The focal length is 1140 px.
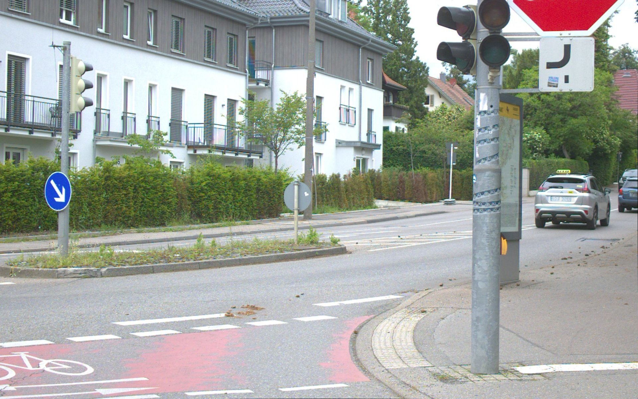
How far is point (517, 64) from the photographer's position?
8661 mm

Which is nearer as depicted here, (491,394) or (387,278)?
(491,394)

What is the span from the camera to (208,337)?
11.1 meters

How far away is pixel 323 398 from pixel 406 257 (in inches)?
539

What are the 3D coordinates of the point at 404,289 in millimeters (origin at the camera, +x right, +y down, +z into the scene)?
(1223, 1298, 15865)

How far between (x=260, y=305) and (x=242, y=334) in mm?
2392

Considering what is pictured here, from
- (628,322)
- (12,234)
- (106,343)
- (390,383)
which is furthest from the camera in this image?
(12,234)

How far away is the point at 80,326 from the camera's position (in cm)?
1148

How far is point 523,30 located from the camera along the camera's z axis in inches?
361

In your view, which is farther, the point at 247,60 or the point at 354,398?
the point at 247,60

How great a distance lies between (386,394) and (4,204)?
23095 millimetres

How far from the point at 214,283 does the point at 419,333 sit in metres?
5.43

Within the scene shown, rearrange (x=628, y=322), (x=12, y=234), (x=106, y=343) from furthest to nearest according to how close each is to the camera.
1. (x=12, y=234)
2. (x=628, y=322)
3. (x=106, y=343)

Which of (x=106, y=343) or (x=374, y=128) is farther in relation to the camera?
(x=374, y=128)

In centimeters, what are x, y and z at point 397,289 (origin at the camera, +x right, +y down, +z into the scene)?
(112, 130, 1586)

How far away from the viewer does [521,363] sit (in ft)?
30.8

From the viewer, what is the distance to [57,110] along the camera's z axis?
3996cm

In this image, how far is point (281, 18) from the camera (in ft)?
194

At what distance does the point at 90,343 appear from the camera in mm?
10428

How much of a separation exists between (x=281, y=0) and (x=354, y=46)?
5.40m

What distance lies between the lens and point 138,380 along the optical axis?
8.73 metres

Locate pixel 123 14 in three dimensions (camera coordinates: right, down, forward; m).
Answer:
(-7.41, -6.91, 43.68)

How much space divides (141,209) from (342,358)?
78.7 ft
